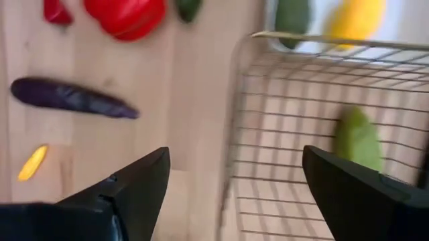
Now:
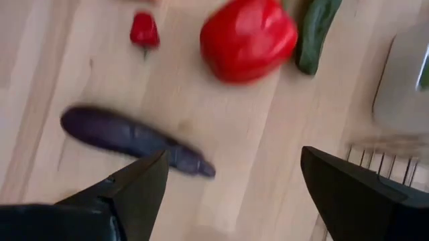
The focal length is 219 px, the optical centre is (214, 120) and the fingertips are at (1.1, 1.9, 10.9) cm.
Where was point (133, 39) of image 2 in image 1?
[49, 20]
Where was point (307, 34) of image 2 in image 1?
out of view
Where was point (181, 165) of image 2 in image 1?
[108, 112]
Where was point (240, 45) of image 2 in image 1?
[117, 6]
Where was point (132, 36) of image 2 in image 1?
[47, 18]
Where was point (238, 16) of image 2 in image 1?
out of view
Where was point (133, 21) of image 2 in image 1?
[44, 5]
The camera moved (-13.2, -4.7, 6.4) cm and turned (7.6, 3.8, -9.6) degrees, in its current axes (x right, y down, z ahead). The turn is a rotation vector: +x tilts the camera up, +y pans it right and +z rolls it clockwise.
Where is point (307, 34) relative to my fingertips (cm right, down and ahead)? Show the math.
Same point in image 1: out of view, so can't triangulate
Depth ≈ 22.1 cm
Right of the camera = (x - centre x) × depth / focal length = (307 - 214) × 22.1 / 219 = 9.4 cm
Down from the camera = (y - centre y) × depth / focal length = (34 - 120) × 22.1 / 219 = -8.7 cm
Offset = (right, down, depth) - fingertips = (9.4, -8.7, 22.1) - (1.1, 1.9, 10.9) = (8.3, -10.6, 11.2) cm
Between the fingers? no
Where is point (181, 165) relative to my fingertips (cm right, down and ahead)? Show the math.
Same point in image 1: (108, 112)
Lens distortion: small
Without the rotation = (108, 112) rotated by (-7.6, -3.8, 9.6) degrees = (90, 122)
Shift in x = 90 - 181 = -91 px
Pixels from centre = 90 - 214 = -124 px
Depth = (focal length × move right - pixels from centre × move ahead) / shift = (219 × (-13.2) - (-124) × 6.4) / (-91) = (-2890.8 - (-793.6)) / (-91) = -2097.2 / (-91) = 23.0 cm
Right of the camera = (x - centre x) × depth / focal length = (181 - 214) × 23.0 / 219 = -3.5 cm
Down from the camera = (y - centre y) × depth / focal length = (165 - 120) × 23.0 / 219 = 4.7 cm
Offset = (right, down, depth) - fingertips = (-3.5, 4.7, 23.0) - (1.1, 1.9, 10.9) = (-4.6, 2.8, 12.1) cm
Between the fingers? no
